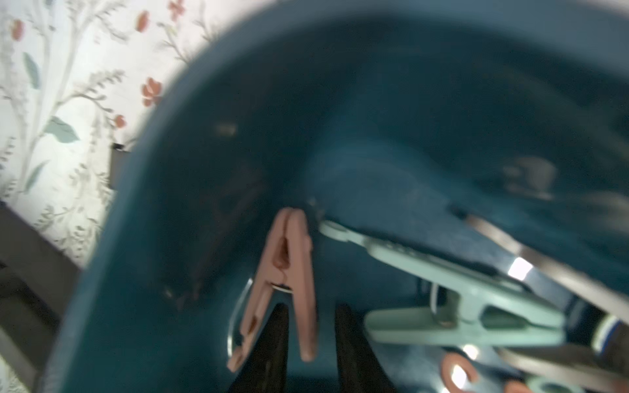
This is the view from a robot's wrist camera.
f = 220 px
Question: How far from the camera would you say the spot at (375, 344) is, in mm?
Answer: 94 millimeters.

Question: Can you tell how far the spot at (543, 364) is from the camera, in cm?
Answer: 6.7 centimeters.

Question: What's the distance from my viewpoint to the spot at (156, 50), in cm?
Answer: 12.7 centimeters.

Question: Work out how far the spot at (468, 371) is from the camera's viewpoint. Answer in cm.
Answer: 8.2 centimeters.

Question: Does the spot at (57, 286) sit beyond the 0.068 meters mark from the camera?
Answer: Yes.

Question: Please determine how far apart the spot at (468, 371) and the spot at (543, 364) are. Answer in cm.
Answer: 2.3 centimeters.

